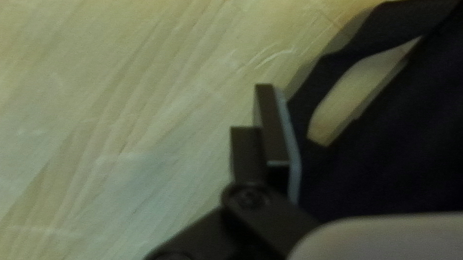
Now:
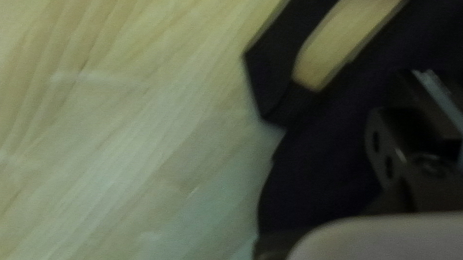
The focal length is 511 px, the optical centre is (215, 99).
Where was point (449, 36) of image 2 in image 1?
[435, 97]
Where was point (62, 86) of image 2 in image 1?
[105, 166]
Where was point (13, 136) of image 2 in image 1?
[62, 212]
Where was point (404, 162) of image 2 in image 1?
on the gripper
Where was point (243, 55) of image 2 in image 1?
hidden
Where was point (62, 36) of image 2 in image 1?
[106, 127]
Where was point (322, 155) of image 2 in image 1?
[329, 202]
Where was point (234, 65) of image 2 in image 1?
hidden
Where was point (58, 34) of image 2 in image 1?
[102, 126]
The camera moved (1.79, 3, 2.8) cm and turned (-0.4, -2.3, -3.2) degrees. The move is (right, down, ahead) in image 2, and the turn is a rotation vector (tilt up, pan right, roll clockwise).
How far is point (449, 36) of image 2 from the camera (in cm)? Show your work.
In image 1: (435, 97)
Lens distortion: small
Corrected for the turn = (435, 97) rotated by (0.4, 2.3, 3.2) degrees = (460, 106)
Parallax in y = 106 − 36 = 70 px
Pixels from centre = 106 − 99 = 7 px
Depth = (focal length × move down − pixels from centre × move ahead) / parallax = (511 × 3 − 7 × 2.8) / 70 = (1533 − 19.6) / 70 = 1513.4 / 70 = 21.6 cm
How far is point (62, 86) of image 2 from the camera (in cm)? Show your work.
In image 1: (105, 166)
Lens distortion: small
Corrected for the turn = (105, 166) rotated by (0.4, 2.3, 3.2) degrees = (123, 156)
Parallax in y = 156 − 86 = 70 px
Pixels from centre = 156 − 99 = 57 px
Depth = (focal length × move down − pixels from centre × move ahead) / parallax = (511 × 3 − 57 × 2.8) / 70 = (1533 − 159.6) / 70 = 1373.4 / 70 = 19.6 cm
